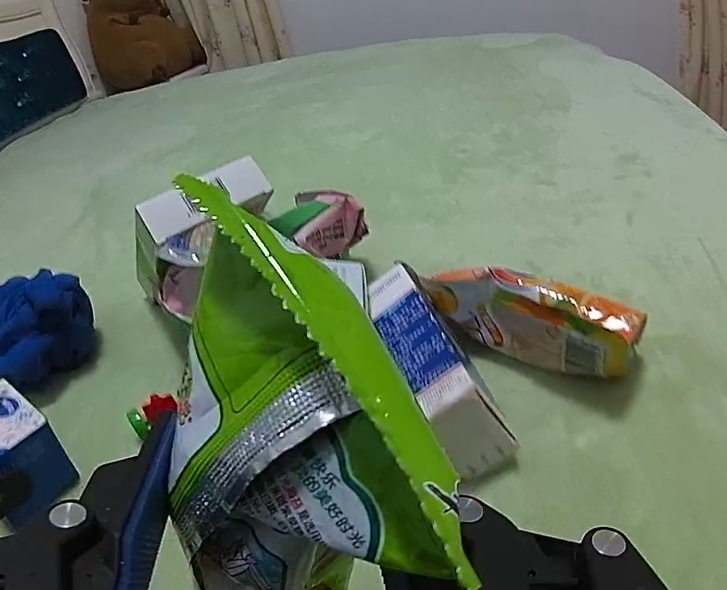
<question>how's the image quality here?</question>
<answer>it's bright enough to see everything, but a bit soft and grainy.</answer>
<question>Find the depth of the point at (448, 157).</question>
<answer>Roughly 542 millimetres.</answer>
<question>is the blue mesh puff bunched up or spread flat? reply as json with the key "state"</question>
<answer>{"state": "bunched up"}</answer>
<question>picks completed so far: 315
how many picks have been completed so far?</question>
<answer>315 picks</answer>
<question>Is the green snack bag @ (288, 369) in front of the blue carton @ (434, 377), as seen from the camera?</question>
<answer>Yes.</answer>
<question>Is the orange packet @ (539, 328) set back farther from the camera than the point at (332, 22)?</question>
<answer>No.</answer>
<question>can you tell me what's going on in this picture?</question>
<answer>a gripper is at a pale green covered surface with a shiny green packet in front of it, and small boxes, other packets and a blue mesh puff scattered around.</answer>
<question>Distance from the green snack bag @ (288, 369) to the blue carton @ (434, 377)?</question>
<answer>Roughly 128 millimetres.</answer>
